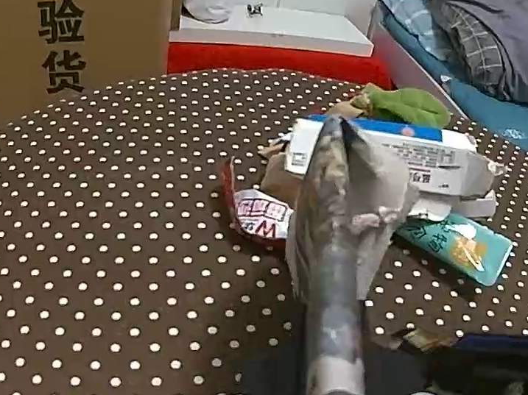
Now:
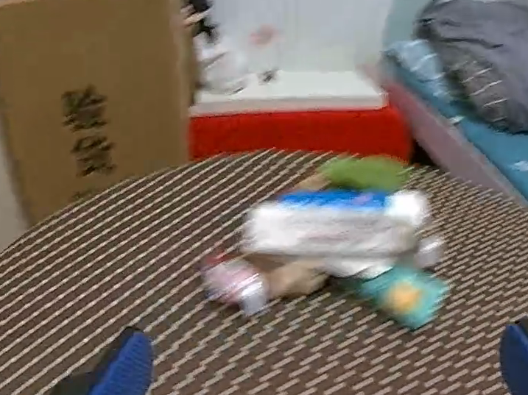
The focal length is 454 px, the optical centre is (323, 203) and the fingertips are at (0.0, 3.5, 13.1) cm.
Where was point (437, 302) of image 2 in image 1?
[501, 259]
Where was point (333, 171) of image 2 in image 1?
[370, 98]
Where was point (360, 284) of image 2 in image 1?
[420, 226]
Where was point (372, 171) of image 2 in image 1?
[413, 104]
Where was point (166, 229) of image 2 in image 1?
[168, 142]
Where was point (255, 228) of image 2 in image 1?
[297, 145]
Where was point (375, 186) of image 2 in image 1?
[422, 120]
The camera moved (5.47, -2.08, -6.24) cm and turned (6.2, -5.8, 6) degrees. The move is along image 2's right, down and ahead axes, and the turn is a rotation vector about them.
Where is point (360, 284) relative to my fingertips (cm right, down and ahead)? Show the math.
Match in image 1: (420, 226)
Lens distortion: small
With the camera's turn undone = (420, 226) rotated by (-6.2, 5.8, -6) degrees = (475, 264)
Parallax in x = 475 - 360 = 115 px
Pixels from centre = 475 - 323 = 152 px
Depth = (focal length × move right - pixels from centre × move ahead) / parallax = (454 × 5.47 - 152 × (-6.24)) / 115 = (2483.38 - (-948.48)) / 115 = 3431.86 / 115 = 29.8 cm
Right of the camera = (x - centre x) × depth / focal length = (360 - 323) × 29.8 / 454 = 2.4 cm
Down from the camera = (y - centre y) × depth / focal length = (284 - 203) × 29.8 / 454 = 5.3 cm
From the fingertips = (right, down, depth) - fingertips = (2.4, 5.3, 29.8) - (0.0, 3.5, 13.1) = (2.4, 1.8, 16.7) cm
Would the fingertips close on that exact spot? no
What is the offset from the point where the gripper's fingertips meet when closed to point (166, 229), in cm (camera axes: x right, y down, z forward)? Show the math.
Match in image 1: (168, 142)
Lens distortion: small
With the camera's turn undone = (168, 142) rotated by (-6.2, 5.8, -6) degrees = (216, 206)
Parallax in x = 216 - 166 = 50 px
Pixels from centre = 216 - 323 = -107 px
Depth = (focal length × move right - pixels from centre × move ahead) / parallax = (454 × 5.47 - (-107) × (-6.24)) / 50 = (2483.38 - 667.68) / 50 = 1815.7 / 50 = 36.3 cm
Right of the camera ≈ -13.0 cm
Down from the camera ≈ 2.1 cm
From the fingertips = (right, down, depth) - fingertips = (-13.0, 2.1, 36.3) - (0.0, 3.5, 13.1) = (-13.0, -1.4, 23.2) cm
Would the fingertips close on that exact spot? no
